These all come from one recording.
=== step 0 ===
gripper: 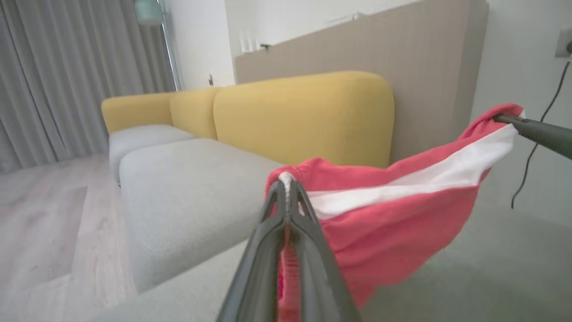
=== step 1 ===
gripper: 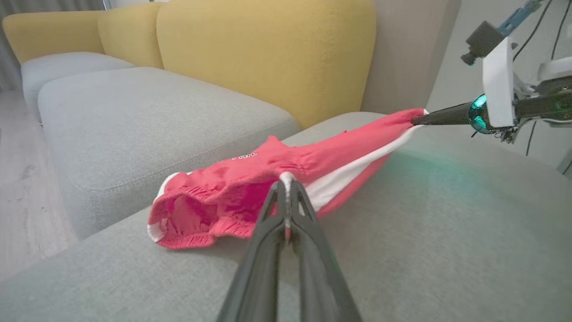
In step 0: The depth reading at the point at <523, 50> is 2.3 ft.
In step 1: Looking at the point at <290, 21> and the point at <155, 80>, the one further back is the point at <155, 80>.
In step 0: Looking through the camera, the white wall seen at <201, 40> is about 6.7 ft away.
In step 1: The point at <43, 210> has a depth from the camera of 2.4 ft.
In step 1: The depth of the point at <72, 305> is 0.5 ft.
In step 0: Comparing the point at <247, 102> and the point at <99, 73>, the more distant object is the point at <99, 73>.
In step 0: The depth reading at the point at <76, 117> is 8.2 ft.
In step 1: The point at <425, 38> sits 2.2 ft from the camera.
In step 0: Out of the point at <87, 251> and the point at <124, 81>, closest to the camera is the point at <87, 251>.
